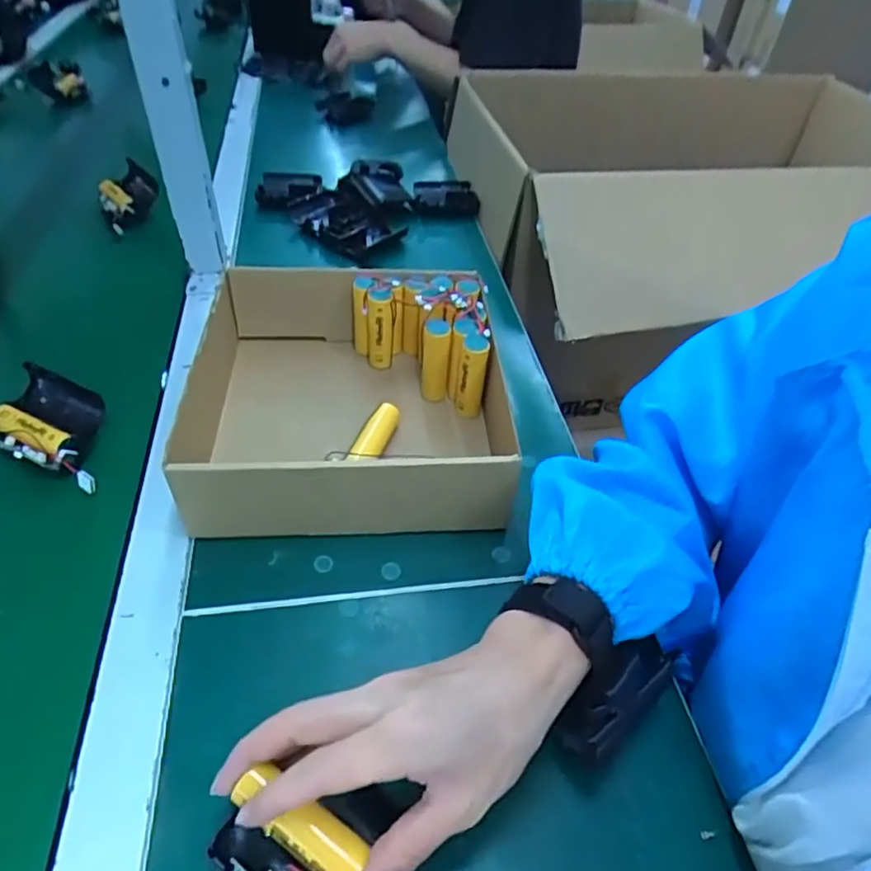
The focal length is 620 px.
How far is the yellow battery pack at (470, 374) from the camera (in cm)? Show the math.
Edge pixels: (479, 332), (465, 417)
Physical size ≈ 7.2 cm
Size in the image = sqrt((479 - 465)^2 + (417 - 332)^2) = 86 px
Distance = focal length * physical size / size in the image = 620 * 7.2 / 86 = 51.9 cm
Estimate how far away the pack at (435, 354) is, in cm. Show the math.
Edge pixels: (437, 318), (433, 402)
Physical size ≈ 7.1 cm
Size in the image = sqrt((437 - 433)^2 + (402 - 318)^2) = 84 px
Distance = focal length * physical size / size in the image = 620 * 7.1 / 84 = 52.4 cm
